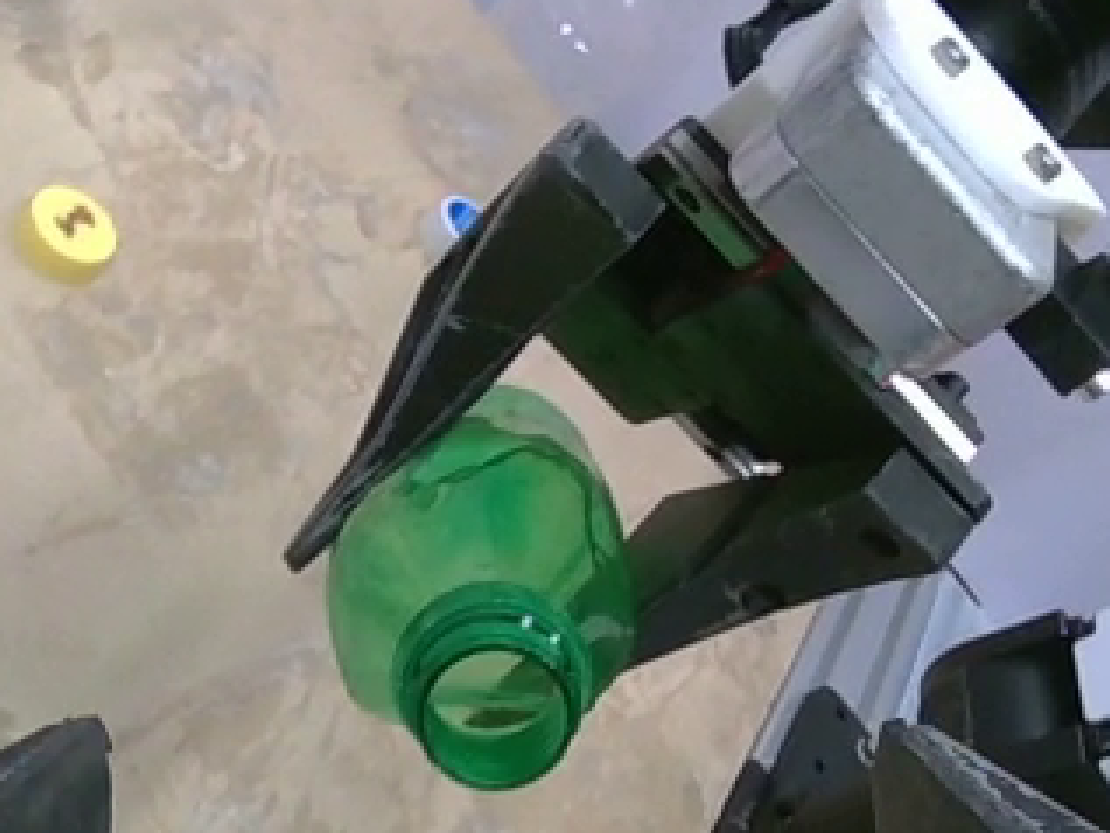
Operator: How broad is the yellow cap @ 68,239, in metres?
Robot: 0.028 m
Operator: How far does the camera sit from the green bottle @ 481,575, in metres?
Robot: 0.231 m
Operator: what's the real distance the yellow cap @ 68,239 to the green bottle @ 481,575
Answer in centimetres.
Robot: 26.1 cm
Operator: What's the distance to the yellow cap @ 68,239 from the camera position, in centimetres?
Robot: 42.7 cm
